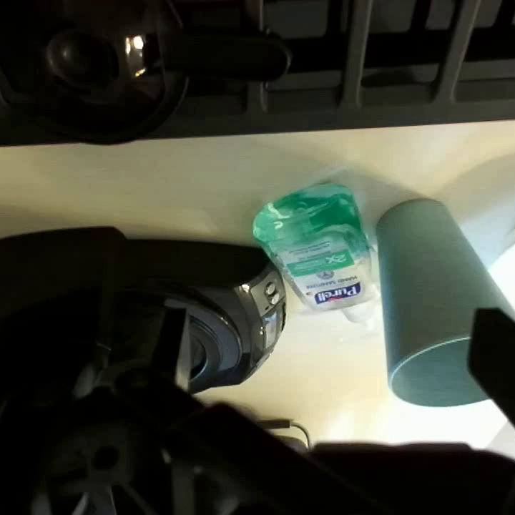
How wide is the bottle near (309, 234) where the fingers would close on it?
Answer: Somewhere near 6.3cm.
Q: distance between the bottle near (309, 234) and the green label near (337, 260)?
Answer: They're about 2.8cm apart.
